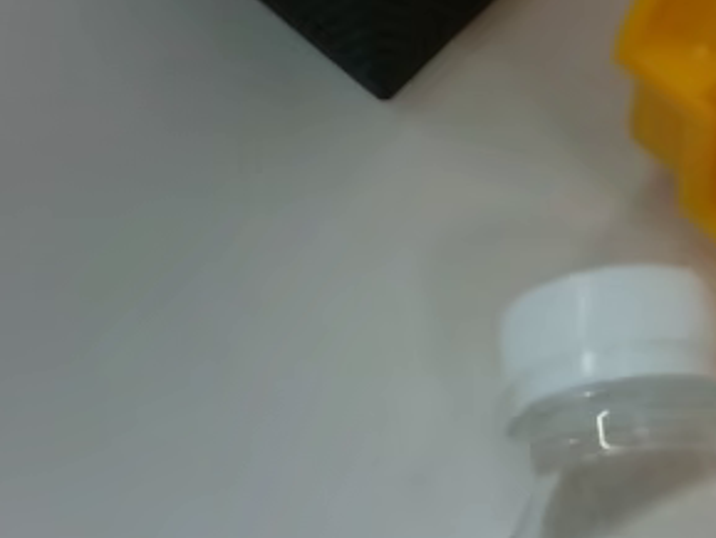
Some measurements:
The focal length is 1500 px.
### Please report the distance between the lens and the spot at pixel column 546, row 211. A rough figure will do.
Approximately 10 inches.

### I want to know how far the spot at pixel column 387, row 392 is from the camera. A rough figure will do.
The camera is 10 inches from the spot at pixel column 387, row 392.

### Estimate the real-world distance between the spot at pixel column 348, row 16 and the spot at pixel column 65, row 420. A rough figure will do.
I get 3 inches.

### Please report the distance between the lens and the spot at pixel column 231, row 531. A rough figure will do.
Estimated at 10 inches.

